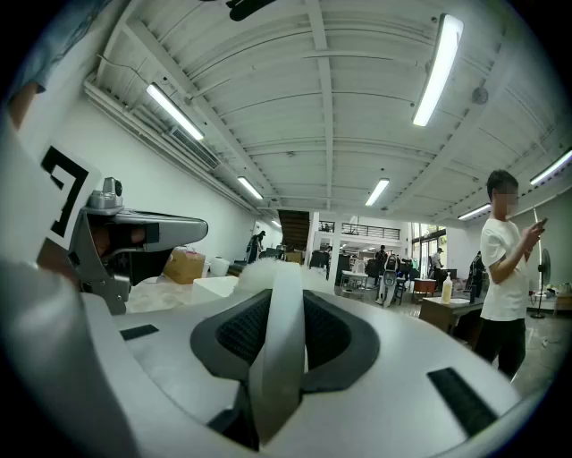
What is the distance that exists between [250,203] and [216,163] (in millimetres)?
2278

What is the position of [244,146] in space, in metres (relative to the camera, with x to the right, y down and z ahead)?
(-0.819, -1.482, 2.323)

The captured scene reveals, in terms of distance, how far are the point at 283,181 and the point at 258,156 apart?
102.3cm

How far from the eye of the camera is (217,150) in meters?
2.490

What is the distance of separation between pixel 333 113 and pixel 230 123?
1.583 m

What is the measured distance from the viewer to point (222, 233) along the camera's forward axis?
420.2cm

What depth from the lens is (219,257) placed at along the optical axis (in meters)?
4.104

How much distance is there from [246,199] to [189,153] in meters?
2.570

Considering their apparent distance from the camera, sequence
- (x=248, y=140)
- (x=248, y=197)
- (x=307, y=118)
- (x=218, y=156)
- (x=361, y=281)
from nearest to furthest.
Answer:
(x=307, y=118) < (x=248, y=140) < (x=218, y=156) < (x=361, y=281) < (x=248, y=197)

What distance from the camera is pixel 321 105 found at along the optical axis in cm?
132.3

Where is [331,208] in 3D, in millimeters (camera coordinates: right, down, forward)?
(1416, -471, 4211)

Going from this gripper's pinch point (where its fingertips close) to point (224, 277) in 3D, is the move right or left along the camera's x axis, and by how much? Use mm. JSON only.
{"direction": "left", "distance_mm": 844}

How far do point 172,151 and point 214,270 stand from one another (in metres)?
3.312

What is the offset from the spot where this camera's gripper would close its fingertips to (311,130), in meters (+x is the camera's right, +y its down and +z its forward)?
(0.366, -1.432, 1.642)

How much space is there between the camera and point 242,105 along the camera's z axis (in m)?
1.449

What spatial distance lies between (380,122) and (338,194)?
92.48 inches

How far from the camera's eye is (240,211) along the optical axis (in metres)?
4.969

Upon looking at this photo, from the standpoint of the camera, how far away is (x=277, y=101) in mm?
1368

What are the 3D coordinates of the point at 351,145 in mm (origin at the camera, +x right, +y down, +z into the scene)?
(1020, -1235, 1843)

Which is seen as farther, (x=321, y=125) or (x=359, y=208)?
(x=359, y=208)

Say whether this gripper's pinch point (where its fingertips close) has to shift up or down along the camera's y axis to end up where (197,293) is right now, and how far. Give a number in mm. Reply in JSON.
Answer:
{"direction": "down", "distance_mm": 681}

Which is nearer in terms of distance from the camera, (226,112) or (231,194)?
(226,112)

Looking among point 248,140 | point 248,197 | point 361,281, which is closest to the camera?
point 248,140

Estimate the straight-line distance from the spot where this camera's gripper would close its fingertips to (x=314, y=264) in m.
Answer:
4.268

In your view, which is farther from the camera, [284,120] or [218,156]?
[218,156]

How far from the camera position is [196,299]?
1.162 m

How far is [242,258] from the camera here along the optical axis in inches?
208.21
